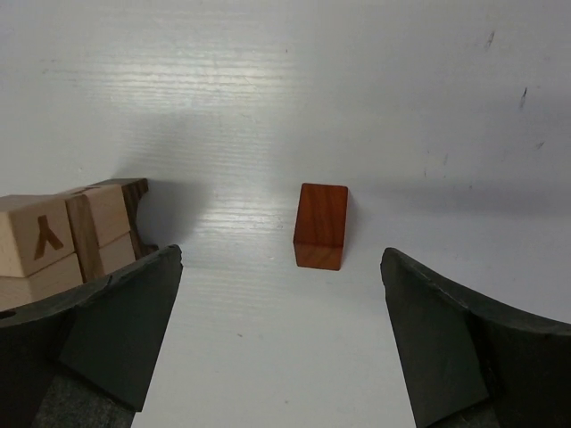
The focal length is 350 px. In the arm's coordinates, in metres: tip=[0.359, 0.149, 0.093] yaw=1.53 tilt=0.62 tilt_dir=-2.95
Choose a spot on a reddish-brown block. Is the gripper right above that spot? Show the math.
Reddish-brown block: pixel (322, 209)
Going straight down, the gripper lands at: (303, 213)
Offset right in the picture ≈ 0.011 m
Offset up in the picture ≈ 0.001 m
Picture right, in the arm's axes = (cos(yaw), sin(yaw)) = (cos(1.53), sin(1.53)) = (0.041, 0.999)
Picture up, in the arm's axes = (-sin(yaw), cos(yaw)) = (-0.999, 0.041)
Move = offset right · picture right + offset up · picture up = 0.011 · (0.041, 0.999) + 0.001 · (-0.999, 0.041) = (-0.001, 0.011) m
New position = tip + move = (0.359, 0.149) + (-0.001, 0.011) = (0.358, 0.160) m
Length of the move = √((-0.001)² + 0.011²) = 0.011 m
Lined up (within 0.02 m)? 0.011 < 0.02, so yes
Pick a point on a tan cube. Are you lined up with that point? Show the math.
Tan cube: pixel (34, 225)
Going straight down, the gripper lands at: (303, 213)
Offset right in the picture ≈ -0.108 m
Offset up in the picture ≈ 0.012 m (measured in the arm's xy plane; from this camera angle, the point appears below the landing spot)
Picture right, in the arm's axes = (cos(yaw), sin(yaw)) = (cos(1.53), sin(1.53)) = (0.041, 0.999)
Picture up, in the arm's axes = (-sin(yaw), cos(yaw)) = (-0.999, 0.041)
Move = offset right · picture right + offset up · picture up = -0.108 · (0.041, 0.999) + 0.012 · (-0.999, 0.041) = (-0.016, -0.107) m
New position = tip + move = (0.359, 0.149) + (-0.016, -0.107) = (0.343, 0.042) m
Length of the move = √((-0.016)² + (-0.107)²) = 0.108 m
Lined up (within 0.02 m)? 0.108 ≥ 0.02, so no
